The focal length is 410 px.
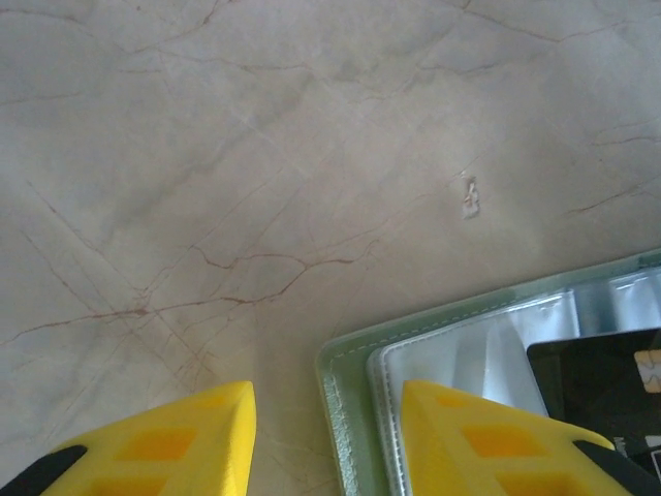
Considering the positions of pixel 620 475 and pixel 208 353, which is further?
pixel 208 353

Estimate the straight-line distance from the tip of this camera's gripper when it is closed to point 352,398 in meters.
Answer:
0.01

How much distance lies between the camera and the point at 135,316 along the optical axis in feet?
0.31

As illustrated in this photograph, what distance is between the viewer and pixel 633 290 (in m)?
0.11

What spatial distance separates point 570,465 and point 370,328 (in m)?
0.06

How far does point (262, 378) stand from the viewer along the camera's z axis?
0.10 meters

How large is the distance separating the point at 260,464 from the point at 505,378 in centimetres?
6.8

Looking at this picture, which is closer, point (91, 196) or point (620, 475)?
point (620, 475)

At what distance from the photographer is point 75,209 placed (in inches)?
3.59

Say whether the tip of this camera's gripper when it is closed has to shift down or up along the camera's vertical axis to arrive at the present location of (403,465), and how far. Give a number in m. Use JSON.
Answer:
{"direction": "down", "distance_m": 0.022}

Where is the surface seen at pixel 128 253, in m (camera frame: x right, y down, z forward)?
(-0.045, 0.001, 0.094)

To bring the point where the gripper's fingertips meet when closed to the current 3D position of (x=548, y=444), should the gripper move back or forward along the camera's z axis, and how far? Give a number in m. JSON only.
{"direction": "back", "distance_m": 0.031}

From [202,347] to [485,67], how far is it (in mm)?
106

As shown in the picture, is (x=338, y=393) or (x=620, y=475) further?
(x=338, y=393)

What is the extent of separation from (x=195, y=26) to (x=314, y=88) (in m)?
0.03

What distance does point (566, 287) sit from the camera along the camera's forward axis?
115 millimetres

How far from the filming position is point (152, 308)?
0.10 metres

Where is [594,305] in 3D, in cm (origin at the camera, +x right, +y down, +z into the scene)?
(7.6, 1.6, 11.3)

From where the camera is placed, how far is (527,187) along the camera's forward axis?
11.5cm

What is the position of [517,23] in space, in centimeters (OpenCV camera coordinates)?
(5.5, -6.4, 11.3)

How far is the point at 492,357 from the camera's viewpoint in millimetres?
109

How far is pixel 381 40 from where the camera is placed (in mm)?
105

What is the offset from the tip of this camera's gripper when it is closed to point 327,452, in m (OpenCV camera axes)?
(0.000, 0.017, 0.012)

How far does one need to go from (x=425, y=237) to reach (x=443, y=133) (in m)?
0.03

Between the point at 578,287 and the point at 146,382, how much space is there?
117 mm
